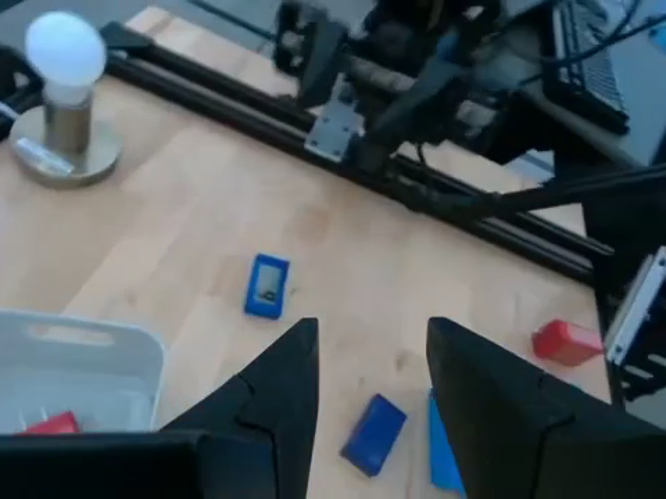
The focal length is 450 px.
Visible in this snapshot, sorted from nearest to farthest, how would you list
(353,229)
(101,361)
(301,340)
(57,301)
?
1. (301,340)
2. (101,361)
3. (57,301)
4. (353,229)

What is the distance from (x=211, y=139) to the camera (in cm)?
55.4

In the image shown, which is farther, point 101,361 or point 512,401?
point 101,361

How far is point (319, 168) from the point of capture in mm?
585

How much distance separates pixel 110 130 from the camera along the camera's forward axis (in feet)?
1.588

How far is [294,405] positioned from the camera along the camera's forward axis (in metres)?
0.072

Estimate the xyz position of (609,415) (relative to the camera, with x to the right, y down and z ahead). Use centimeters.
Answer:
(3.8, 2.3, 6.1)

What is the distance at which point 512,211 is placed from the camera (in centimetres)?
56.2

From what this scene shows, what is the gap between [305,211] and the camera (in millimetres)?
533

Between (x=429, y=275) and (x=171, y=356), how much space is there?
0.303 metres

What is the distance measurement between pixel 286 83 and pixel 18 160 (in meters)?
0.365

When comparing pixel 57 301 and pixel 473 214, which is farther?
pixel 473 214

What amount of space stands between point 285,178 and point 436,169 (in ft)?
0.775

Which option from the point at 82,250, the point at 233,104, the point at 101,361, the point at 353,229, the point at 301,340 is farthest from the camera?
the point at 233,104

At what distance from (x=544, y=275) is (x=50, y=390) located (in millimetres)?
573

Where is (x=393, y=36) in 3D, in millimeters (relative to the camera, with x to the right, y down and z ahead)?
(43, -153, 324)

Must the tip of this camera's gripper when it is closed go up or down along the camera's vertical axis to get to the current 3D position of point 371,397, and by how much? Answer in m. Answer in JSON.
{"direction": "down", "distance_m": 0.120}

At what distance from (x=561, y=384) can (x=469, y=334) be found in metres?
0.025

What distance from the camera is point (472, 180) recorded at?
67.2 cm

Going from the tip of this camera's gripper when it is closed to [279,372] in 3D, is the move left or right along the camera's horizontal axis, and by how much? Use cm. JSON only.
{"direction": "left", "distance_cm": 1.8}

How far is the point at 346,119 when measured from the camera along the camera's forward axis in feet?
2.028

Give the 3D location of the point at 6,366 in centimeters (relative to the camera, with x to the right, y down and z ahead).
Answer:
(-24.4, 8.8, 32.9)

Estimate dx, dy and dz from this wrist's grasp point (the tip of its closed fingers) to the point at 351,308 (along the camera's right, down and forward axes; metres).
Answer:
(0.010, 0.042, 0.365)

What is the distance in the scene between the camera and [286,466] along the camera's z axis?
2.67 inches

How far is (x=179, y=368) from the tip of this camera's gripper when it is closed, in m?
0.319

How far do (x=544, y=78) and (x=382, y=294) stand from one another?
0.538 metres

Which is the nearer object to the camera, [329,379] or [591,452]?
[591,452]
